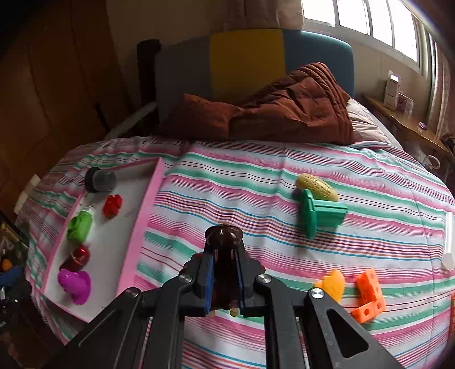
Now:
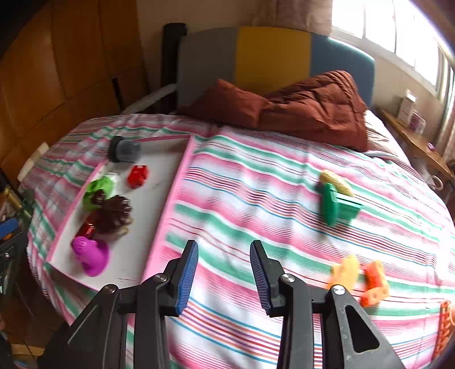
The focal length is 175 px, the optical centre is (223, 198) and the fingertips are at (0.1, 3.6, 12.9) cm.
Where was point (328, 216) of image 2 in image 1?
[307, 227]
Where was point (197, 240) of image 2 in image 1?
[163, 268]
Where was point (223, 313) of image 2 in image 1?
[191, 339]
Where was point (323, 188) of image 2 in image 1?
[301, 196]
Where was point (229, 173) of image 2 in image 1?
[197, 193]
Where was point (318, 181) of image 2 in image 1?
[295, 188]
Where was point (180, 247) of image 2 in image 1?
[148, 276]
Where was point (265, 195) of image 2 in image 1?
[235, 212]
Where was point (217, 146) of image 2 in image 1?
[186, 164]
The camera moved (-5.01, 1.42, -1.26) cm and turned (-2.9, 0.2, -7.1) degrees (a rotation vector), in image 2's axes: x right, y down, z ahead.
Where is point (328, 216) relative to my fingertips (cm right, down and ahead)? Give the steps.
In image 1: (307, 227)
Lens distortion: too large to triangulate
Depth ~ 21.9 cm
Right of the camera ~ 15.0 cm
Down from the camera ~ 2.7 cm
From the fingertips = (right, down, depth) - fingertips = (15.0, 2.7, 21.9) - (0.1, 3.6, 12.9) = (14.9, -0.9, 9.0) cm
Between the fingers? no
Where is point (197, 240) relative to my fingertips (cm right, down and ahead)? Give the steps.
In image 1: (163, 268)
Lens distortion: too large to triangulate
Depth ~ 20.4 cm
Right of the camera ~ -3.2 cm
Down from the camera ~ 5.1 cm
From the fingertips = (right, down, depth) - fingertips = (-3.2, 5.1, 20.4) - (0.1, 3.6, 12.9) = (-3.3, 1.5, 7.5) cm
Between the fingers? no
